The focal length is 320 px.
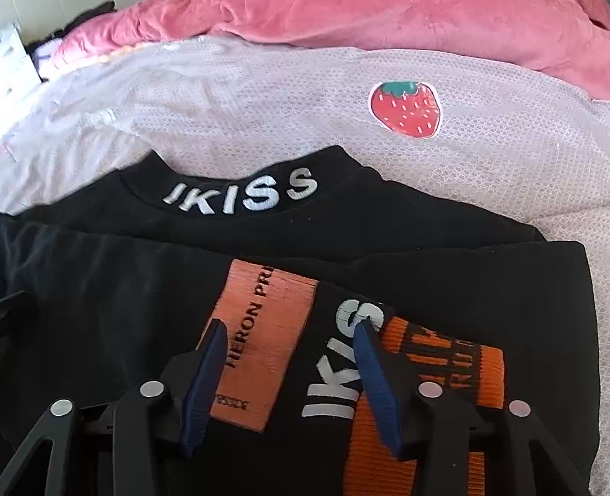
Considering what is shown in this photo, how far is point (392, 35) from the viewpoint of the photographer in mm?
278

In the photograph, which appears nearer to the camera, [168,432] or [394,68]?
[168,432]

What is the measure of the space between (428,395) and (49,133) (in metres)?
0.456

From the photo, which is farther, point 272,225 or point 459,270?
point 272,225

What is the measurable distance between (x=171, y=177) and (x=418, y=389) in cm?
19.0

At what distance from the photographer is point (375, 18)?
10.63 inches

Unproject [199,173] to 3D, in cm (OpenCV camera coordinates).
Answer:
(-7.2, -5.2, 20.6)

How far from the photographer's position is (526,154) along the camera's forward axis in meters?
0.189

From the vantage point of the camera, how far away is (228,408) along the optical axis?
107mm

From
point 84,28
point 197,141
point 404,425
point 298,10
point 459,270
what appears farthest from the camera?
point 84,28

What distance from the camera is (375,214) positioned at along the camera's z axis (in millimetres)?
156

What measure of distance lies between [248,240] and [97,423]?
0.110 metres

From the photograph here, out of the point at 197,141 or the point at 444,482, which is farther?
the point at 197,141

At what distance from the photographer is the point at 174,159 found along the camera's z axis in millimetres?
218

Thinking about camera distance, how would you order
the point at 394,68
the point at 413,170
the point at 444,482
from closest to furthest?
the point at 444,482 < the point at 413,170 < the point at 394,68

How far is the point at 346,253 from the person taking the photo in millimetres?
144

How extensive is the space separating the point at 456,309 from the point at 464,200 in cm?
8.5

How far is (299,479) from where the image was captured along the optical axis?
0.084m

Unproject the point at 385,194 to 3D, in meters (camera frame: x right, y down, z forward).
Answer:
(0.043, -0.028, 0.163)

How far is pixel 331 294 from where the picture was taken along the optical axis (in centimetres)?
13.1

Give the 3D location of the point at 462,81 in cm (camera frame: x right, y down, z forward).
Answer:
(15.0, -15.7, 24.4)

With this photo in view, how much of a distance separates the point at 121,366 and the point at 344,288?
0.341ft

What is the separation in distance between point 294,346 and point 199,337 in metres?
0.041
